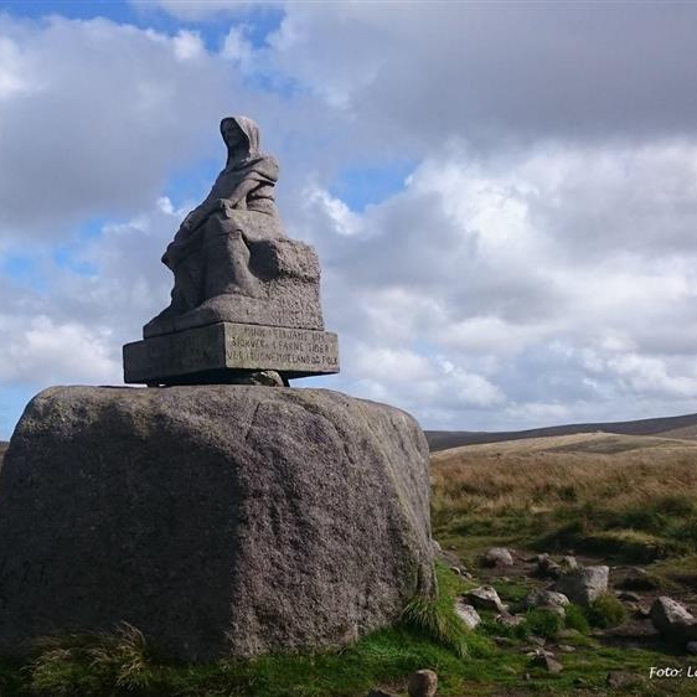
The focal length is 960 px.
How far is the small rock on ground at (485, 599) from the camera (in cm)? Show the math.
Opposite edges: (463, 598), (507, 605)
Actual size ≈ 40.9 cm
Size in pixels = √((507 - 463)² + (605 - 598)²) = 45 px
Depth = focal length · actual size / size in pixels = 960 · 40.9 / 45 = 872.5 cm
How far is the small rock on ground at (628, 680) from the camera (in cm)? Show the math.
Opposite edges: (605, 681), (646, 679)
Actual size ≈ 27.9 cm
Size in pixels = √((646 - 605)² + (681 - 679)²) = 41 px
Depth = focal length · actual size / size in pixels = 960 · 27.9 / 41 = 653.3 cm
